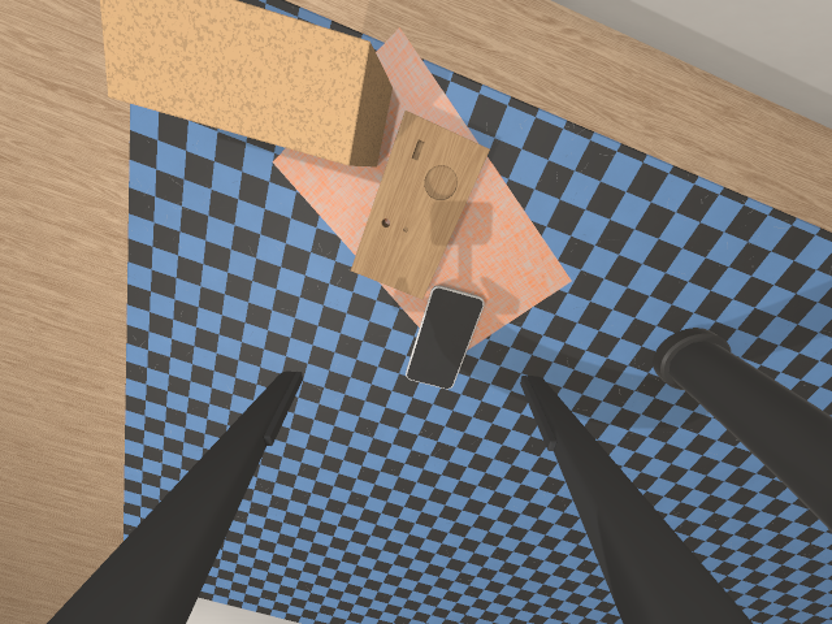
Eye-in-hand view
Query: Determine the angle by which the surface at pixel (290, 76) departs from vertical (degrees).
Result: Around 90 deg.
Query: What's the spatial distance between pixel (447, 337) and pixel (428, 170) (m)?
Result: Around 0.22 m.
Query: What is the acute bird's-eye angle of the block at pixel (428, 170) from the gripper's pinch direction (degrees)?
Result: Around 69 deg.
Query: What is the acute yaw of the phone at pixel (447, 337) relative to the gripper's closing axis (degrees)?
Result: Around 76 deg.
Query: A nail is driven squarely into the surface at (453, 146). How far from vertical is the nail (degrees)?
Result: Around 0 deg.
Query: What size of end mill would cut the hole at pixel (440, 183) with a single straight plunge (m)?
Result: Around 0.04 m.
